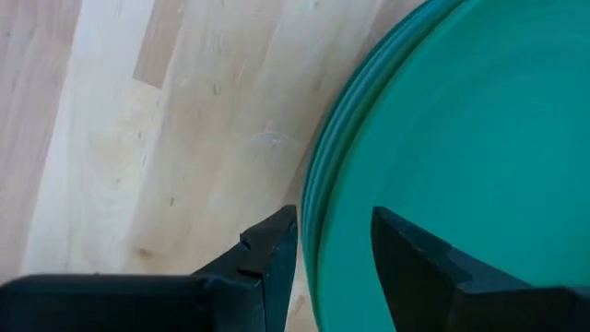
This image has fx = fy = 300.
Operator: Of the top plate near (479, 138) and point (197, 259), which is a longer way from the camera?
Robot: point (197, 259)
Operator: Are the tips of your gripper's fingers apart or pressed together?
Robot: The fingertips are apart, with a gap between them.
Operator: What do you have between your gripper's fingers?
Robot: The edge of the stacked green plates
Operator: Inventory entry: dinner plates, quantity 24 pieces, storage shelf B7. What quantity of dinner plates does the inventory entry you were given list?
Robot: The entry lists 24 pieces.
Operator: Tell me which of point (41, 40) and point (515, 235) is more distant from the lens.
Robot: point (515, 235)
Operator: Which is further into the scene, point (482, 189) or point (178, 33)?
Robot: point (482, 189)
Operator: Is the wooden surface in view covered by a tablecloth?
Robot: No, it is bare.
